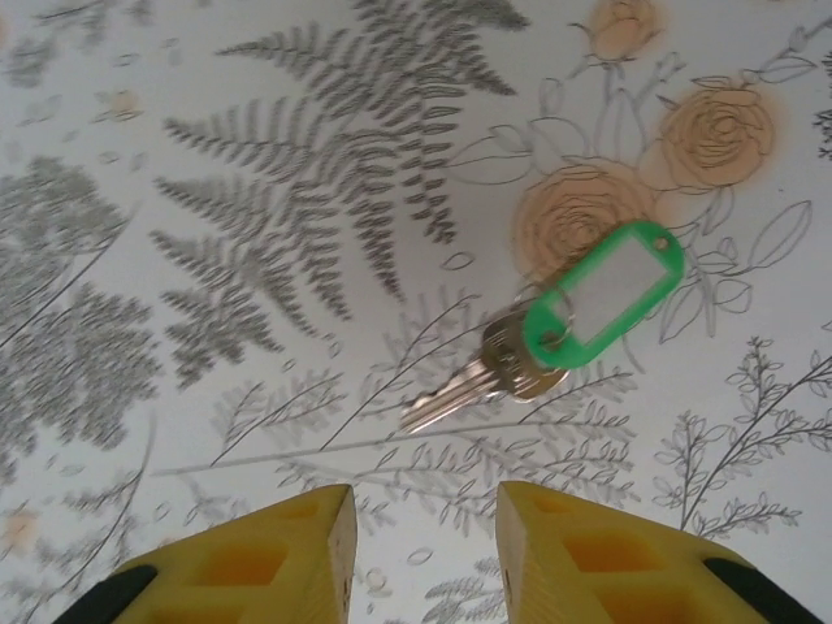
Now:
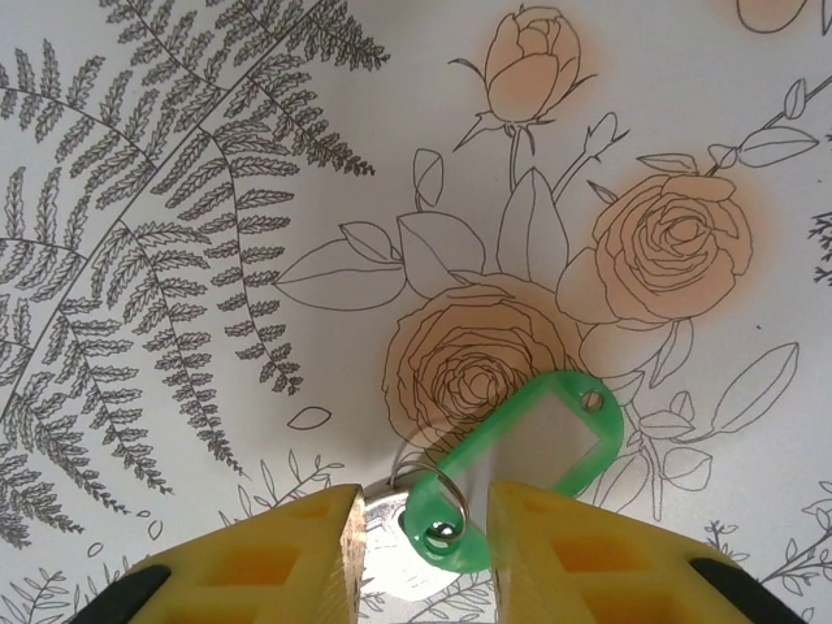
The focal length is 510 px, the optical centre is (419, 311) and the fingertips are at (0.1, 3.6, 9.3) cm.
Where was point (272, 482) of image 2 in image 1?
[425, 311]
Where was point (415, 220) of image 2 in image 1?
[540, 123]
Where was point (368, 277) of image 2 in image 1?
[507, 161]
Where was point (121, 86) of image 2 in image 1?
[355, 45]
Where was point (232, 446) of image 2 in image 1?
[399, 283]
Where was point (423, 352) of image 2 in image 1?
[541, 212]
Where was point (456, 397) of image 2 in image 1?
[564, 244]
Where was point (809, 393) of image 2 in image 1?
[821, 237]
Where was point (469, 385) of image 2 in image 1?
[573, 235]
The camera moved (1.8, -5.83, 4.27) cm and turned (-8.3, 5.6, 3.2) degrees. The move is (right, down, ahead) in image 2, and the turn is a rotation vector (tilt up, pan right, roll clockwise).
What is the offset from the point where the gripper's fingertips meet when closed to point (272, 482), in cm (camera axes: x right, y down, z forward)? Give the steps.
In image 1: (425, 311)
Lens distortion: small
With the camera's turn undone = (425, 311) rotated by (8.3, -5.6, -3.2) degrees = (373, 238)
Shift in y = 238 - 482 = -244 px
Pixels from centre = 238 - 311 = -73 px
Depth = (focal length × move down - pixels from centre × move ahead) / shift = (510 × (-5.83) - (-73) × 4.27) / (-244) = (-2973.3 - (-311.71)) / (-244) = -2661.59 / (-244) = 10.9 cm
Right of the camera = (x - centre x) × depth / focal length = (272 - 419) × 10.9 / 510 = -3.1 cm
Down from the camera = (y - centre y) × depth / focal length = (482 - 311) × 10.9 / 510 = 3.7 cm
Offset = (right, down, depth) - fingertips = (-3.1, 3.7, 10.9) - (0.1, 3.6, 9.3) = (-3.2, 0.1, 1.6) cm
Between the fingers? maybe
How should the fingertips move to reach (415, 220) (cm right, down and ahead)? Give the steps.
In image 1: (540, 123)
Lens distortion: small
With the camera's turn undone = (540, 123) rotated by (8.3, -5.6, -3.2) degrees = (481, 32)
Shift in y = 32 - 220 = -188 px
Pixels from centre = 32 - 311 = -279 px
Depth = (focal length × move down - pixels from centre × move ahead) / shift = (510 × (-5.83) - (-279) × 4.27) / (-188) = (-2973.3 - (-1191.33)) / (-188) = -1781.97 / (-188) = 9.5 cm
Right of the camera = (x - centre x) × depth / focal length = (415 - 419) × 9.5 / 510 = -0.1 cm
Down from the camera = (y - centre y) × depth / focal length = (220 - 311) × 9.5 / 510 = -1.7 cm
Offset = (right, down, depth) - fingertips = (-0.1, -1.7, 9.5) - (0.1, 3.6, 9.3) = (-0.2, -5.3, 0.2) cm
Between the fingers? no
